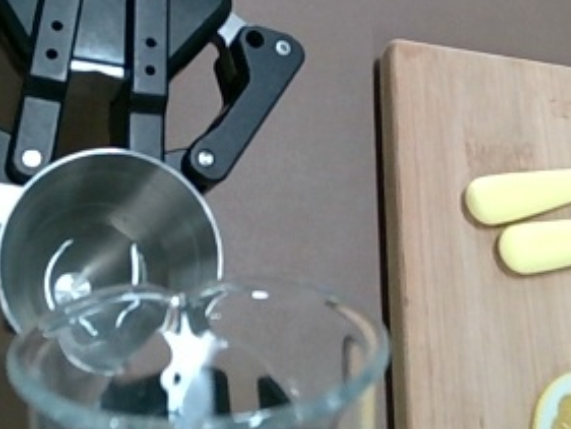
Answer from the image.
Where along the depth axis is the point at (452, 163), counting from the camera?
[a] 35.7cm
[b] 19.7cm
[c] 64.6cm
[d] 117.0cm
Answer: [a] 35.7cm
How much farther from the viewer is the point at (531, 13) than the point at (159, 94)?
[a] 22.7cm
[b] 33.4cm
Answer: [a] 22.7cm
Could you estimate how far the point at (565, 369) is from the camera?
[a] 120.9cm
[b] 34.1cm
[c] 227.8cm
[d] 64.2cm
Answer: [b] 34.1cm
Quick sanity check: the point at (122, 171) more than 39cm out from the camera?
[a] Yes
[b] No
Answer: [b] No
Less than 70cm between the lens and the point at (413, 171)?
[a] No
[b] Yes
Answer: [b] Yes
